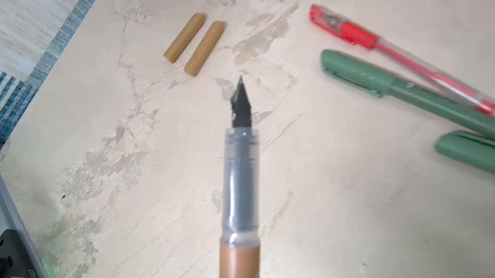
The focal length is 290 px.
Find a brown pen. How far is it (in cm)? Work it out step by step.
Position in the image: (240, 239)
Endpoints: (220, 240), (259, 241)
Apparent size = √((259 − 220)² + (241 − 240)²) = 39 px
True size ≈ 1.1 cm
Distance from the camera = focal length × true size ÷ apparent size = 290 × 1.1 ÷ 39 = 8.2 cm
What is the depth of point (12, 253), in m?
0.34
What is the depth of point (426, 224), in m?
0.17
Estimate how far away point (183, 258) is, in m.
0.24
